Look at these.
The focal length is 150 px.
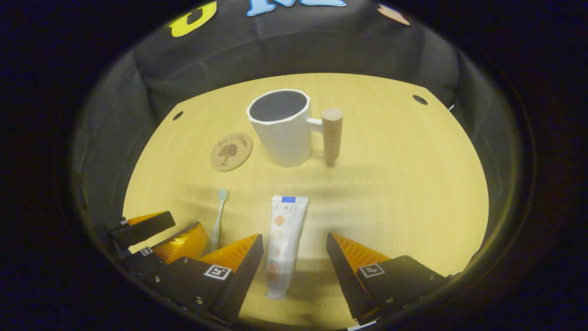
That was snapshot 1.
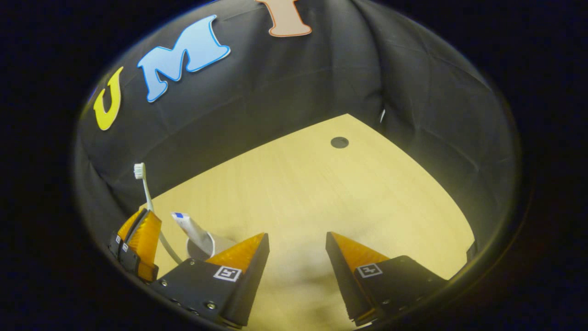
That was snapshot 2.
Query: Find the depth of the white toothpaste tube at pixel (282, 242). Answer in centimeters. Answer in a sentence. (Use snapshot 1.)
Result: The distance between the camera and the white toothpaste tube at pixel (282, 242) comes out to 17.5 cm.
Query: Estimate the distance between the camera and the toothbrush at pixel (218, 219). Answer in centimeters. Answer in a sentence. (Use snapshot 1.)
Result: Relative to the camera, the toothbrush at pixel (218, 219) sits at a depth of 21.1 cm.
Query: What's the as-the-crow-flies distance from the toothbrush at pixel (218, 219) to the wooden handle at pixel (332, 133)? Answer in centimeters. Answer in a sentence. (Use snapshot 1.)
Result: Between the toothbrush at pixel (218, 219) and the wooden handle at pixel (332, 133), the distance is 21.2 cm.
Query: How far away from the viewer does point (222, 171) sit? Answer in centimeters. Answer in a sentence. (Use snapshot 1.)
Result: The distance between the lens and point (222, 171) is 25.4 cm.
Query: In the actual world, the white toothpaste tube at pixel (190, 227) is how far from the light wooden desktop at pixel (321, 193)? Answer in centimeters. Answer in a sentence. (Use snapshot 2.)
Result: As the crow flies, the white toothpaste tube at pixel (190, 227) to the light wooden desktop at pixel (321, 193) is 28.1 cm.
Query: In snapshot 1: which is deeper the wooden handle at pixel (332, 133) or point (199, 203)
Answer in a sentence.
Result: Given the wooden handle at pixel (332, 133) and point (199, 203), the farther one from the lens is point (199, 203).
